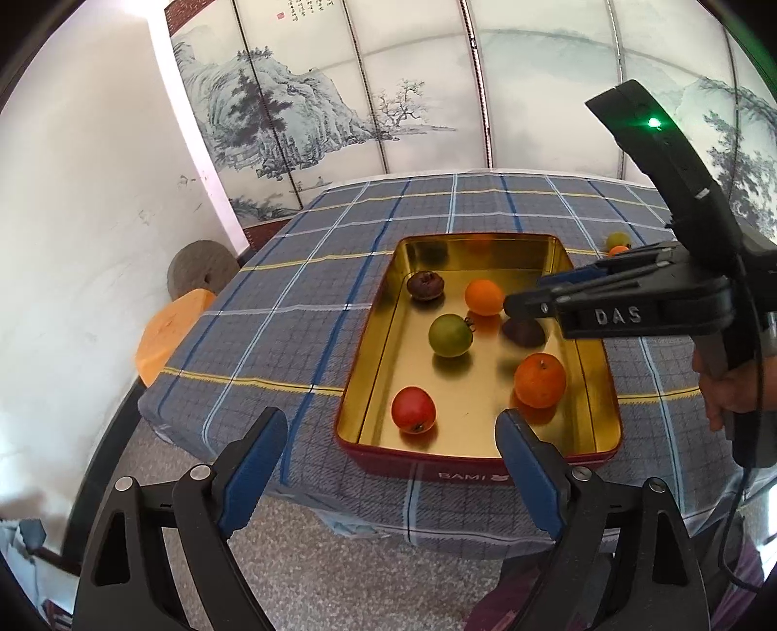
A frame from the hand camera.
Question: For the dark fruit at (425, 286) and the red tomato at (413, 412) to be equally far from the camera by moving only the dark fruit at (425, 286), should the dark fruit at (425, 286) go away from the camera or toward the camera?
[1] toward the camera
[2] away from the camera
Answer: [1] toward the camera

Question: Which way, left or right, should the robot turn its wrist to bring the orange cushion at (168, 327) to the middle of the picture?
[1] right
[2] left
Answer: [2] left

